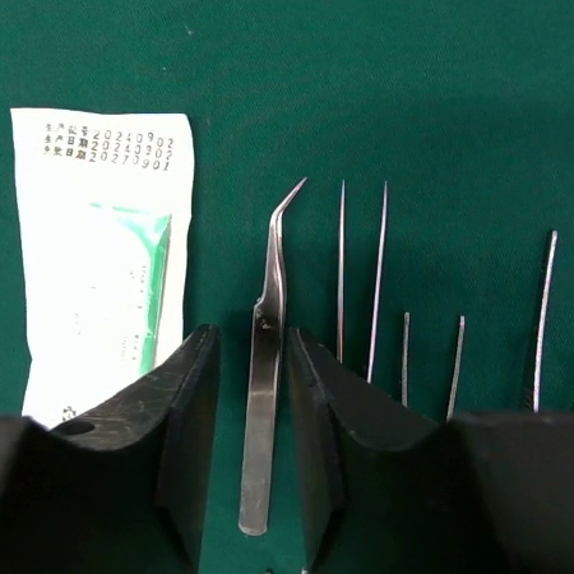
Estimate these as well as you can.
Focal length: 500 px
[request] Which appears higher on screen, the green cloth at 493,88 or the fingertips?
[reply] In the picture, the green cloth at 493,88 appears higher than the fingertips.
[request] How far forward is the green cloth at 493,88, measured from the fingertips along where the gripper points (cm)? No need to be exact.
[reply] Only counting the approach direction, the green cloth at 493,88 is forward of the fingertip plane by 5 centimetres.
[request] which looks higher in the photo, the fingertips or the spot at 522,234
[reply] The spot at 522,234 is higher in the photo.
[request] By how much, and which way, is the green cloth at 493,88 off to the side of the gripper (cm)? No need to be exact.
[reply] The arm's lateral step to align the jaws with the green cloth at 493,88 is 7 centimetres right.
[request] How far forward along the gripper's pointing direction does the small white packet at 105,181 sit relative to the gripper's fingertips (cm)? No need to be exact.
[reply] Depth-wise, along the approach, the small white packet at 105,181 lies in front of the fingers by 4 centimetres.
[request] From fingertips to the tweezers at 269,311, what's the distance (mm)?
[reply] The gap between the jaw tips and the tweezers at 269,311 is about 12 millimetres.
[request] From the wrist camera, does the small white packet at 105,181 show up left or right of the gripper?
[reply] Horizontally, the small white packet at 105,181 is offset from the gripper to the left.
